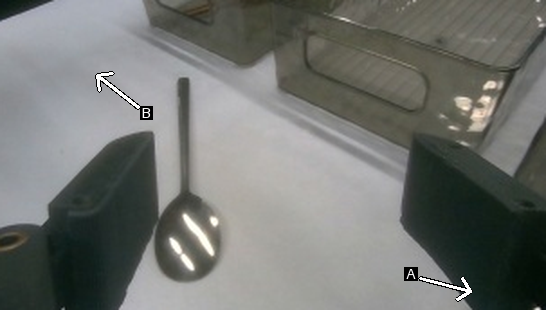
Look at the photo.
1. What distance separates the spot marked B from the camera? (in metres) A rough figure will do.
0.34 metres.
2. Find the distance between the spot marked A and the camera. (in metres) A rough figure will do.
0.08 metres.
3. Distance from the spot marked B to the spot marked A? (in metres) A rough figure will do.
0.34 metres.
